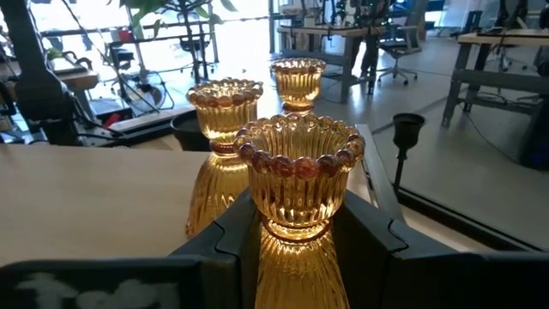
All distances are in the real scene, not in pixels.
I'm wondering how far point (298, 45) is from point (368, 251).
3969 mm.

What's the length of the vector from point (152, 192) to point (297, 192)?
184 mm.

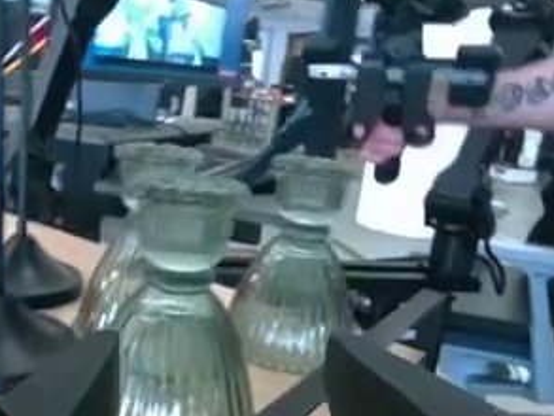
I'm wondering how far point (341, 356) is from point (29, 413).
51 mm.

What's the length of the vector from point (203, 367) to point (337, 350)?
122 mm.

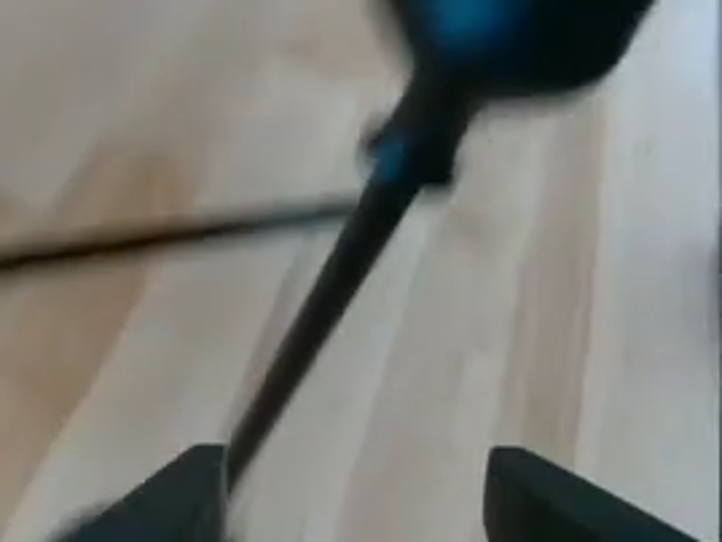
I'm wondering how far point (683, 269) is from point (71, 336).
287 mm.

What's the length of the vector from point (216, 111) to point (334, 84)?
64 mm.

